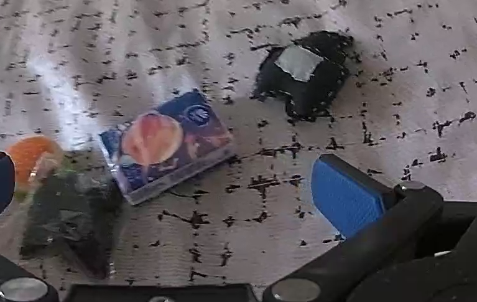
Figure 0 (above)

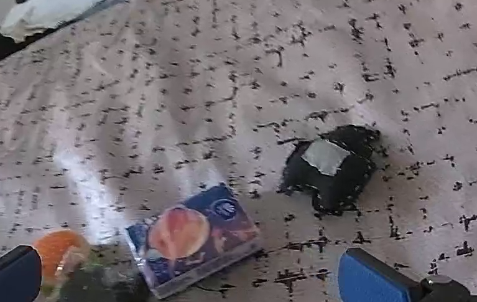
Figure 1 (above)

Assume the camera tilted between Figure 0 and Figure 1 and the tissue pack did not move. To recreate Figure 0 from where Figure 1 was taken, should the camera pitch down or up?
Down.
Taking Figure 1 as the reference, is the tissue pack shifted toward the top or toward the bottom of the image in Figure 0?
Toward the top.
